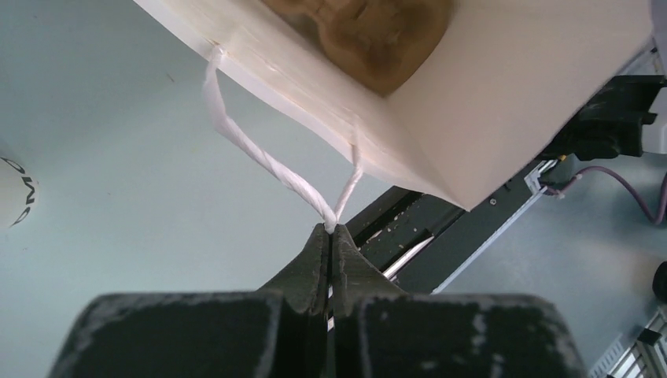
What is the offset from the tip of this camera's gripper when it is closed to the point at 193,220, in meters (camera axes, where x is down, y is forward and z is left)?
(0.013, 0.203, 0.147)

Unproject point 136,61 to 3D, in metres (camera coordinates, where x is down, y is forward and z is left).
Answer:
(-0.124, 0.324, 0.193)

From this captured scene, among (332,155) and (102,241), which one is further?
(332,155)

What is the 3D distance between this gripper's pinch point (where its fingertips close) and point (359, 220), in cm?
27.3

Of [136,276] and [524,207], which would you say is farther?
[524,207]

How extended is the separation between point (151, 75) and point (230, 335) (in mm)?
367

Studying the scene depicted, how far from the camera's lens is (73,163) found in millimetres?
313

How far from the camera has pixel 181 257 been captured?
0.351 meters

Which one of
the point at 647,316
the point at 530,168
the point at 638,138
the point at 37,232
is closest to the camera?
the point at 37,232

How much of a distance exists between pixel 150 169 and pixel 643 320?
0.865m

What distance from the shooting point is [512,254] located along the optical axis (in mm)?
507

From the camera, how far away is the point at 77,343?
0.031 metres

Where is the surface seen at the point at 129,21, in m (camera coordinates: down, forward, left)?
(-0.161, 0.320, 0.197)

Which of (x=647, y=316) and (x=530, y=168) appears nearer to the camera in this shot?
(x=530, y=168)

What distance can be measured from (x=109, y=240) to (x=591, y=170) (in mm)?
688

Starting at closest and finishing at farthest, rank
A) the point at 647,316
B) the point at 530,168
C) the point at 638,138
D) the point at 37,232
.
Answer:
the point at 37,232 < the point at 638,138 < the point at 530,168 < the point at 647,316

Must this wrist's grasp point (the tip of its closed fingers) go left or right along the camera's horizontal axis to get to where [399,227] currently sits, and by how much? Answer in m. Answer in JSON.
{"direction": "right", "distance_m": 0.084}

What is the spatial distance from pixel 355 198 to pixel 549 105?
25.5 cm

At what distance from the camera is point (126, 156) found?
1.073 ft

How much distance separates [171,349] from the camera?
0.099 feet

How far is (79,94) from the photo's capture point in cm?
31.0

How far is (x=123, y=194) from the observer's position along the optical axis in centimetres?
32.8

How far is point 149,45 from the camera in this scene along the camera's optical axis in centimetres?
32.7

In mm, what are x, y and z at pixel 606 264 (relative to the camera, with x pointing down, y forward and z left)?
(129, 585, -475)

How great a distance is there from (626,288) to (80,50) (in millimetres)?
878

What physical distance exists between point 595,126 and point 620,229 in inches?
12.59

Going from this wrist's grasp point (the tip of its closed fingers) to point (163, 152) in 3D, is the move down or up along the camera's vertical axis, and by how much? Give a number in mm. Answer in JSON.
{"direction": "up", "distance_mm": 56}
